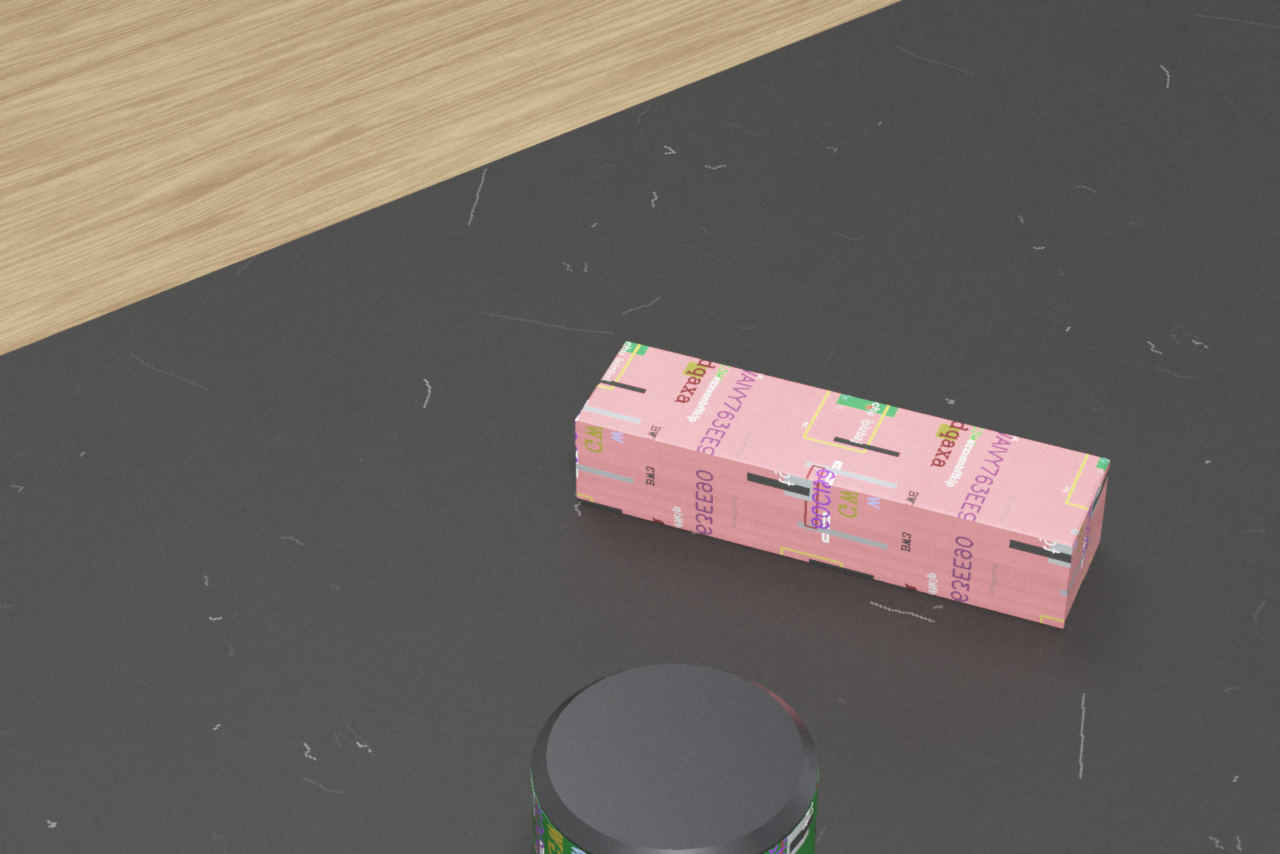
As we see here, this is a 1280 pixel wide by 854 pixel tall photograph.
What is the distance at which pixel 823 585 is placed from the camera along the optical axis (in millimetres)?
1002

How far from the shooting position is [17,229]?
2644mm

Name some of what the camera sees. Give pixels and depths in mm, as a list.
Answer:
- box (842, 482): 984 mm

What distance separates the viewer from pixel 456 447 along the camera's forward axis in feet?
3.46

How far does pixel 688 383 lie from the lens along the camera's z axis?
1023 mm

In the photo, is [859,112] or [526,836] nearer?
[526,836]

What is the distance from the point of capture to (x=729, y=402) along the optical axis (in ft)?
3.33

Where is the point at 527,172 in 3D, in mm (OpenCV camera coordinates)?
(-43, -97, 1179)

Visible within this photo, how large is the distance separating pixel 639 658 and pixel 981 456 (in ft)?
0.42

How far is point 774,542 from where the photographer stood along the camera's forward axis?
1010 mm

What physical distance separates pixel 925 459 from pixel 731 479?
0.06 metres

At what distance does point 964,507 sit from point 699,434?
0.297 feet

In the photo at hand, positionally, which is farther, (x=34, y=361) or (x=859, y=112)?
(x=859, y=112)

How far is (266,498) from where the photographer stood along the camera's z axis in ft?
3.40

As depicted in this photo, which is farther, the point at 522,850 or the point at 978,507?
the point at 978,507

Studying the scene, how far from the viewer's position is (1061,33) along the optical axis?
1.25 metres

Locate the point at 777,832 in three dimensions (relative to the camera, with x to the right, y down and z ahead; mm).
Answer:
(34, 102, 775)

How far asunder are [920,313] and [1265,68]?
217 millimetres
